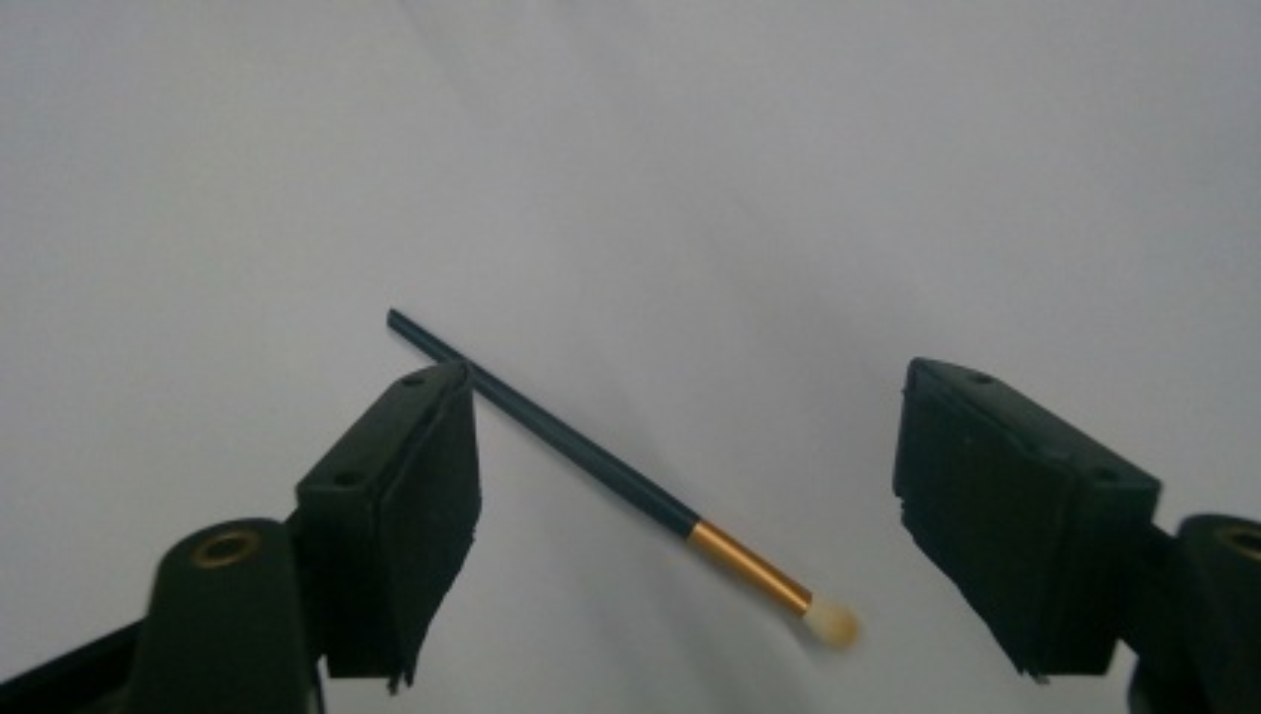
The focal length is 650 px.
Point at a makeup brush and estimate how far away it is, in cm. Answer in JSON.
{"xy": [825, 617], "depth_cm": 16.1}
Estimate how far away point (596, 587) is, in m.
0.171
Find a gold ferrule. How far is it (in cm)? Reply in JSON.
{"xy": [712, 542], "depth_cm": 16.8}
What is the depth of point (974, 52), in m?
0.233
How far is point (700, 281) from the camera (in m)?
0.201
